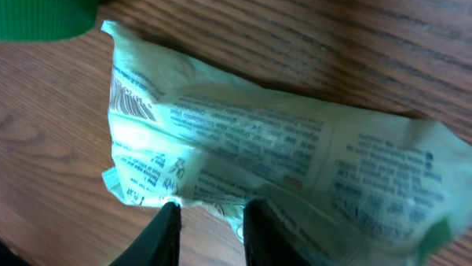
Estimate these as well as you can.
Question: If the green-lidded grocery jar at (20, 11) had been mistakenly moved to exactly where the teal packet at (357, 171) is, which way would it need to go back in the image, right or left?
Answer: left

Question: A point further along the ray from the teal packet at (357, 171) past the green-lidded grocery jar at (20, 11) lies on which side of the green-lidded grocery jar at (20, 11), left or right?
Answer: left

